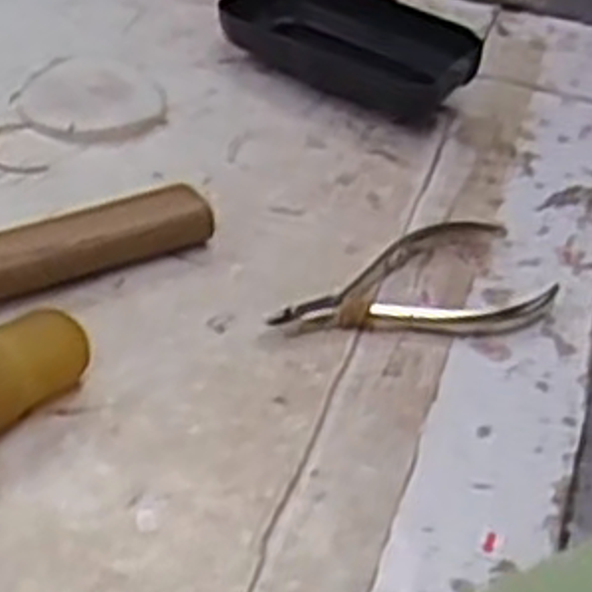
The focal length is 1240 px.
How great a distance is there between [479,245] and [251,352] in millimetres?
103

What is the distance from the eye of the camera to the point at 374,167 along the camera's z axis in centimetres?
48.3

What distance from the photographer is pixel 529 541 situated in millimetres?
348

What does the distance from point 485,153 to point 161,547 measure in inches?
9.38

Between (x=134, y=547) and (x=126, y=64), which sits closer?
(x=134, y=547)

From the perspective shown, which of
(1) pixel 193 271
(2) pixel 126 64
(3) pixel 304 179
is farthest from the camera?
(2) pixel 126 64

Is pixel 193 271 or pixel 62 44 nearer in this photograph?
pixel 193 271

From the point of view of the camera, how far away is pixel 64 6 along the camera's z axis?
1.868ft

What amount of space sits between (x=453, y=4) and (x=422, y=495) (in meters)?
0.323

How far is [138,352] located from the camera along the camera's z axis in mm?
389

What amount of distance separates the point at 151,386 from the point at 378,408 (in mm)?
69

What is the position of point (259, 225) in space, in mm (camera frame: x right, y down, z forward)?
(-13, -26, 448)

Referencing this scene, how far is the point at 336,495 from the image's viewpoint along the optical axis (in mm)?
352

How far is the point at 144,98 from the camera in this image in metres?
0.504

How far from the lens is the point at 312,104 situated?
0.518m

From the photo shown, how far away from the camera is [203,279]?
1.385 feet

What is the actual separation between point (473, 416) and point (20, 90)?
0.239 meters

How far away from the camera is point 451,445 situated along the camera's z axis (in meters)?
0.372

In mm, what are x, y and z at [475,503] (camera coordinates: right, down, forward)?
(51, 58, 355)

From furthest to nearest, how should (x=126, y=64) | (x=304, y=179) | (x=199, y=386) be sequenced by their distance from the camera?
(x=126, y=64) → (x=304, y=179) → (x=199, y=386)

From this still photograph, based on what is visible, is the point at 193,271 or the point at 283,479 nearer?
the point at 283,479

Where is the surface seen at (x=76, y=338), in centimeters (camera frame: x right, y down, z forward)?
(-6.6, 1.3, 36.8)

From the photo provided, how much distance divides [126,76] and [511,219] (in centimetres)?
17.1
